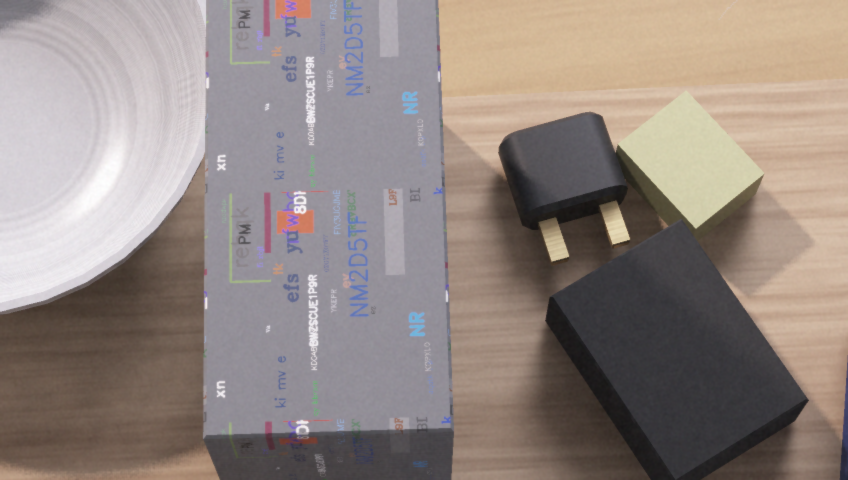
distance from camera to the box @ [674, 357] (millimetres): 674
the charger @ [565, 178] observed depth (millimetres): 704
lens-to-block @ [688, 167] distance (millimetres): 705
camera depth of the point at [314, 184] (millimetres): 504
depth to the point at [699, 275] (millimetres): 683
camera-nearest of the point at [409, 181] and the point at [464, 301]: point at [409, 181]
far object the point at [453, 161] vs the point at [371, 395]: point at [453, 161]
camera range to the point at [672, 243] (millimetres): 687
